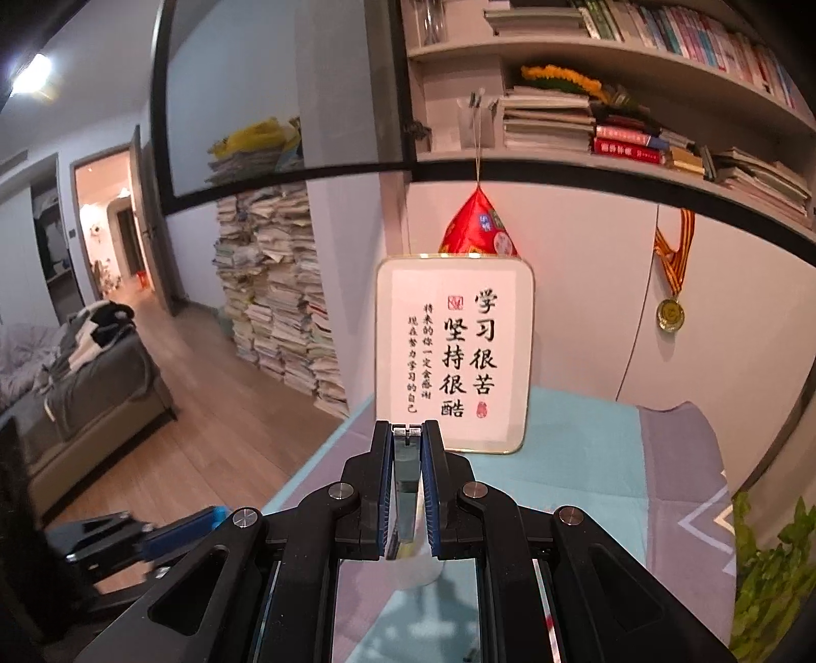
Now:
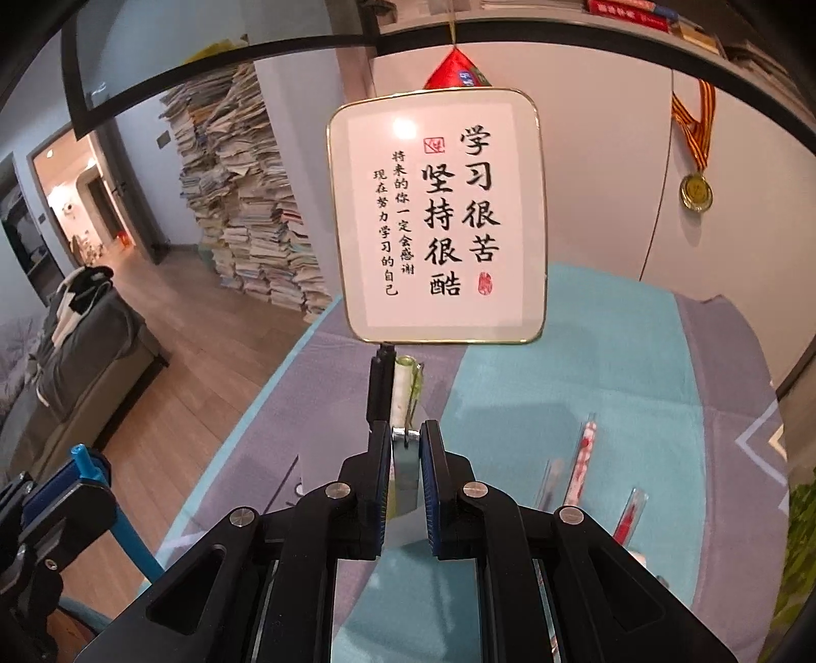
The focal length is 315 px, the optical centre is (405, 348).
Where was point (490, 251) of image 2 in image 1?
[488, 387]
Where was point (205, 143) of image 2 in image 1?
[245, 219]
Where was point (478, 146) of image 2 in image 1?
[487, 306]
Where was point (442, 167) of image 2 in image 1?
[459, 321]
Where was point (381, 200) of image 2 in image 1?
[412, 341]
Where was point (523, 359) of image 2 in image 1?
[504, 465]
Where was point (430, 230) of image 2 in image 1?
[445, 368]
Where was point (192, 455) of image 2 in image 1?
[192, 508]
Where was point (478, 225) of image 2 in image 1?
[481, 367]
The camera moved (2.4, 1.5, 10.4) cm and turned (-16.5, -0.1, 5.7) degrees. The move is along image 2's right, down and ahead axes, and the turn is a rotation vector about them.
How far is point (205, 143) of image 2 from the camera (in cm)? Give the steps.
Same point in image 1: (245, 219)
Lens distortion: too large to triangulate
Depth by eye ≈ 78.2 cm
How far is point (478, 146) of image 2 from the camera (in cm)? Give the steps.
Same point in image 1: (487, 306)
Lens distortion: too large to triangulate
Depth by eye ≈ 22.3 cm
